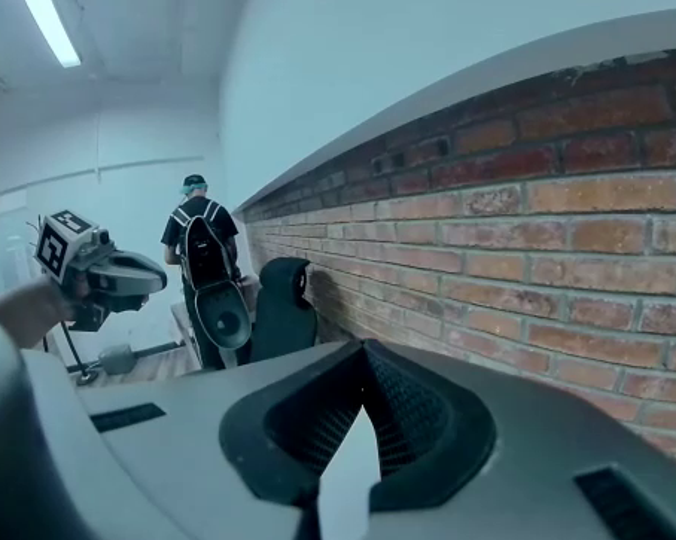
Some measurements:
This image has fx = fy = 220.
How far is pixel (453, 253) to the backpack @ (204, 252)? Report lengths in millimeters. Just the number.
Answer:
1449
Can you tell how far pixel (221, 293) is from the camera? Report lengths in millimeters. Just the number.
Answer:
1449
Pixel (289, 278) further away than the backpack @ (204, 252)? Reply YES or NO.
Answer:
NO
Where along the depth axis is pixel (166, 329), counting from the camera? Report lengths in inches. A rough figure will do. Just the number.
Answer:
91
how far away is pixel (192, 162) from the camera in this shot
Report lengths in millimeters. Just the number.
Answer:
2181
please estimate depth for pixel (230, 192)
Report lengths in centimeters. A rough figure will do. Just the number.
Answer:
209
